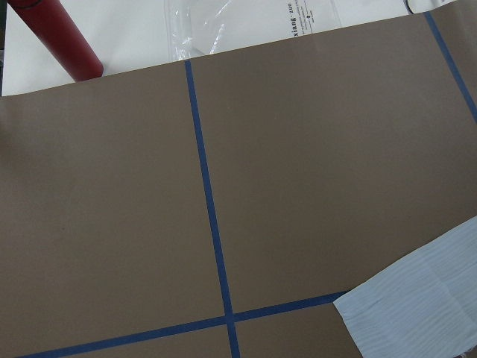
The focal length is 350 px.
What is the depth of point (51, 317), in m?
0.451
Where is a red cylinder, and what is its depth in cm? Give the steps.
Position in the image: (56, 37)
Edges: (45, 46), (73, 22)
Size in the image = sqrt((73 - 45)**2 + (46 - 22)**2) = 37 px
Physical size ~ 6.2 cm
Depth = focal length * physical size / size in the image = 350 * 6.2 / 37 = 58.6 cm
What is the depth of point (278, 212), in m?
0.474
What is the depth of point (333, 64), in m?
0.545
